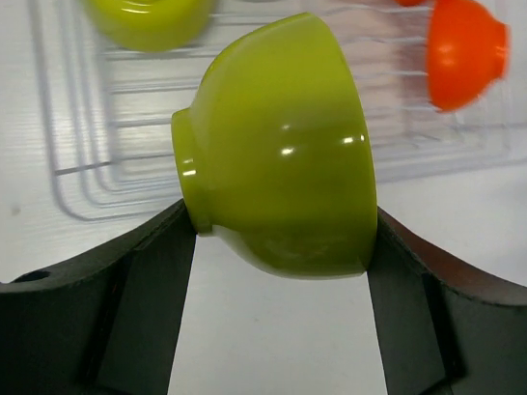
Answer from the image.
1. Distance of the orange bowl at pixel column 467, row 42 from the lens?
31.5cm.
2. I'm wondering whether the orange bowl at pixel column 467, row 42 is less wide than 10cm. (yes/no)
Yes.
